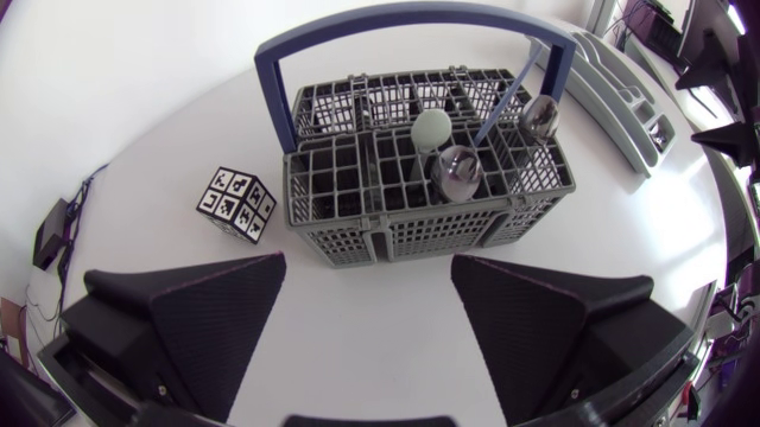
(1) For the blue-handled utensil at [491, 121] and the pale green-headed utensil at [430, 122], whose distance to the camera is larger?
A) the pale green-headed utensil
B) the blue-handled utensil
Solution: B
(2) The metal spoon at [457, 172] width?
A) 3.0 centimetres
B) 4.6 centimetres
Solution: A
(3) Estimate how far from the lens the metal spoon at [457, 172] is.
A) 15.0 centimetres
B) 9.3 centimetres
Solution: A
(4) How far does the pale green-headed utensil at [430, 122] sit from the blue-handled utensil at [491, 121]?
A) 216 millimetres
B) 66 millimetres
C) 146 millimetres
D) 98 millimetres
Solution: B
